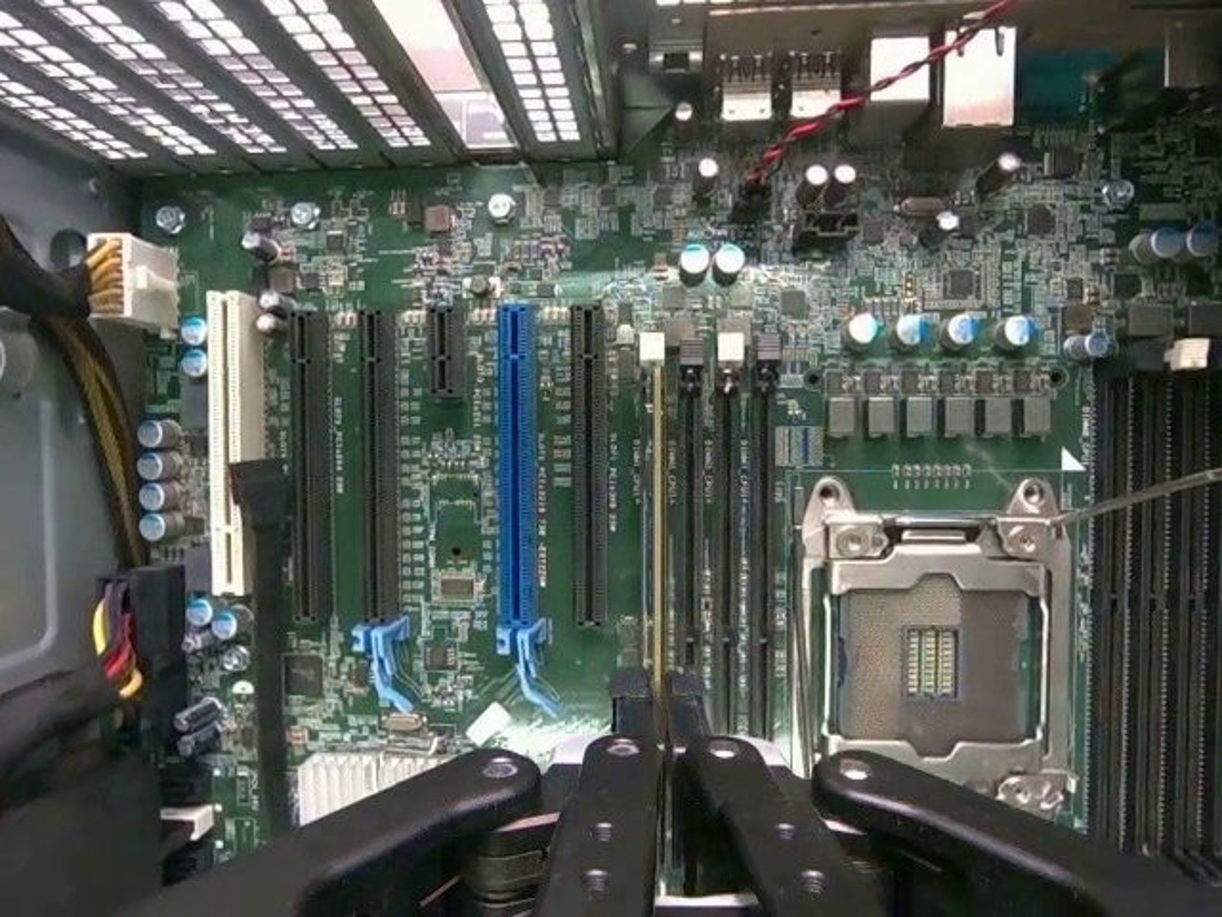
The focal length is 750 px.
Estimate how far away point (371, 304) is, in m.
0.220
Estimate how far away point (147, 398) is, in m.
0.224
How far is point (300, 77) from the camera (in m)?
0.166
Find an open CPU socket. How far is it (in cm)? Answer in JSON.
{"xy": [928, 648], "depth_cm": 20.9}
